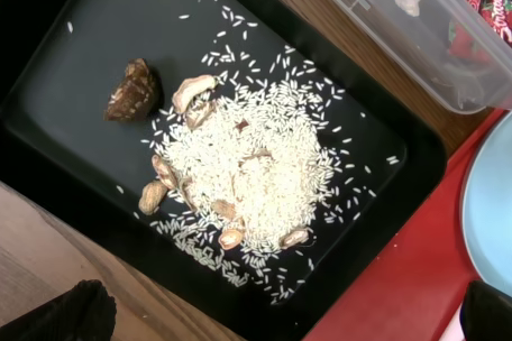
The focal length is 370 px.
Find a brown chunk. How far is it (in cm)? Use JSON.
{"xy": [136, 93], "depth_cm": 22.4}
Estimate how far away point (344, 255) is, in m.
0.269
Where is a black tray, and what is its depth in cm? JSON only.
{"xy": [36, 71], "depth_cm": 24.2}
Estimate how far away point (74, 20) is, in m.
0.237
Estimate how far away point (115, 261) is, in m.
0.275
